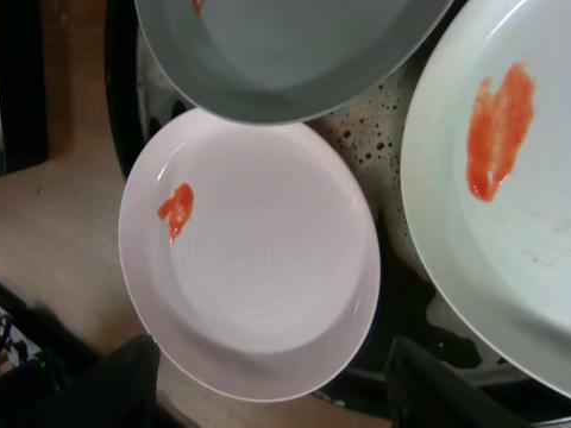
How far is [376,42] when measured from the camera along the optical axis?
0.196m

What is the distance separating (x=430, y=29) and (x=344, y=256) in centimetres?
12.4

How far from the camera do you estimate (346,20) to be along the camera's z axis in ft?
0.659

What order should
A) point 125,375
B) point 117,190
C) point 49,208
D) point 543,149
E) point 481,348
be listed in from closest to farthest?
point 125,375 < point 543,149 < point 481,348 < point 117,190 < point 49,208

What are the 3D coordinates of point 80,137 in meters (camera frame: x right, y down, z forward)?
(-0.189, -0.071, 0.346)

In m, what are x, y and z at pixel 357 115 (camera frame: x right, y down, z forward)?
(0.039, -0.053, 0.210)

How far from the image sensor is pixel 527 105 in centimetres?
17.0

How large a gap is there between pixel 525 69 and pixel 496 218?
0.067 m

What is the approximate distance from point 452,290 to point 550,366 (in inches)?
1.93

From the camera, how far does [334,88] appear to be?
0.210 meters

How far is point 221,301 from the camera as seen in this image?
28.8 centimetres

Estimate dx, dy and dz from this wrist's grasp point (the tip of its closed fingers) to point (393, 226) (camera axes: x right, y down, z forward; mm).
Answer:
(63, -28, 119)

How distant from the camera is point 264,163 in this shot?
0.807 feet

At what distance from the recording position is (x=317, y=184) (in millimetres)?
228

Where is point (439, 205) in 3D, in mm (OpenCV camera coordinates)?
(77, -5, 197)

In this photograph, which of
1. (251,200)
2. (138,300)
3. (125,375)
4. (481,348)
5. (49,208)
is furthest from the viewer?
(49,208)

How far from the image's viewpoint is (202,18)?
241 millimetres

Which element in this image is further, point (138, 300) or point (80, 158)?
point (80, 158)

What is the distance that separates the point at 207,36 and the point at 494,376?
25.6 centimetres

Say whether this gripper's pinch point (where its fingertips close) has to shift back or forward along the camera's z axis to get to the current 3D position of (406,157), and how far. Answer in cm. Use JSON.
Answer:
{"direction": "forward", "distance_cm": 9.5}

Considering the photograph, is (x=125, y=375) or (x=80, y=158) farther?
(x=80, y=158)

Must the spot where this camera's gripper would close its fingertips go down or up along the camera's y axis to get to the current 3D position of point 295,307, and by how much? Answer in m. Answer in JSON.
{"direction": "down", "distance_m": 0.027}

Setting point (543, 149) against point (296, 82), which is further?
point (296, 82)

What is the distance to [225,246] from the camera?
0.912ft

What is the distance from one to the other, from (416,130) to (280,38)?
9.6 centimetres

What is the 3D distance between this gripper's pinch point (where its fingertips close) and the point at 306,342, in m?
0.169
